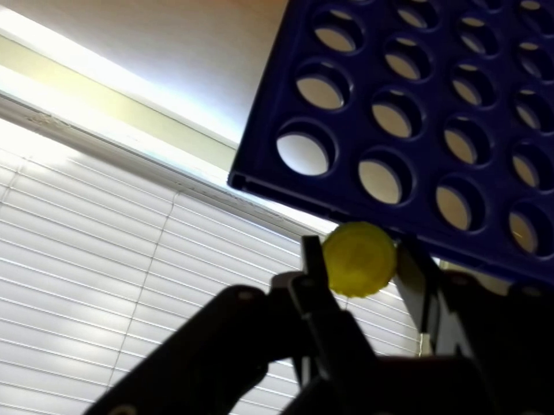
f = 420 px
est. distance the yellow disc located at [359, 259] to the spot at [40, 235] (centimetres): 50
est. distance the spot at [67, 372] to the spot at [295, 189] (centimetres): 48
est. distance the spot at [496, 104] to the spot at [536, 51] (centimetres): 5
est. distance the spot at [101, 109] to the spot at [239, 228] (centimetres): 27
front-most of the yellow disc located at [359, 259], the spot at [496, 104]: yellow disc located at [359, 259]
